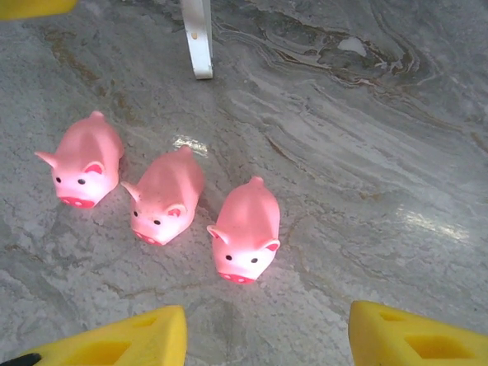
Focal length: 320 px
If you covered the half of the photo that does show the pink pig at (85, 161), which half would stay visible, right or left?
right
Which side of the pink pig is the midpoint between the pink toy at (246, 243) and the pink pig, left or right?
right
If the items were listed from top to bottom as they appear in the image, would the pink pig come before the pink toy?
yes
